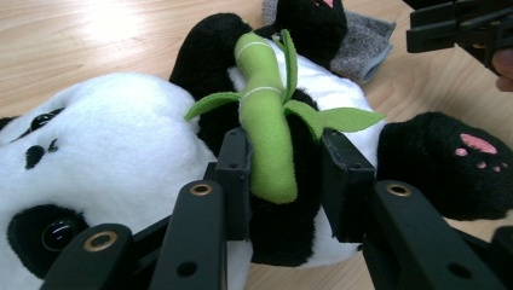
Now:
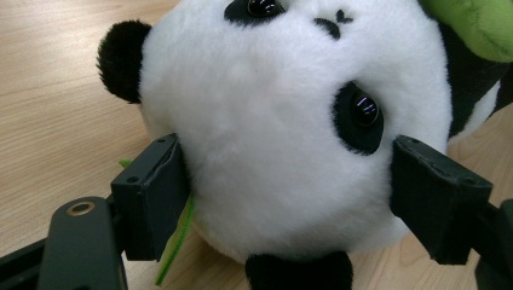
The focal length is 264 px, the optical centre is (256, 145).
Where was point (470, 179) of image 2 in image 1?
on the gripper
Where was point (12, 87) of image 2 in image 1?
out of view
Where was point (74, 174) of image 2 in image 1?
out of view
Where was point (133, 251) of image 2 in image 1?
on the gripper
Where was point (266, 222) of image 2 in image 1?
out of view
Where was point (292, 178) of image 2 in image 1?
out of view
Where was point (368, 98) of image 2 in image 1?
moved
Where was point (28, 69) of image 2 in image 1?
out of view
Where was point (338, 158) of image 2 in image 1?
out of view
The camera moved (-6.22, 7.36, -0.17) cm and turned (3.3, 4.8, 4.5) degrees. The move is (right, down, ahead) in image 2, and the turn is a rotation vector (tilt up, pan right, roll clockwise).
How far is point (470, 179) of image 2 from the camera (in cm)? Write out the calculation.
In image 1: it moves with the camera, so can't triangulate
Estimated depth: about 5.8 cm
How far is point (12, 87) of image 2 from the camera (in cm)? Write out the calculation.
In image 1: out of view, so can't triangulate
Estimated depth: about 15.1 cm
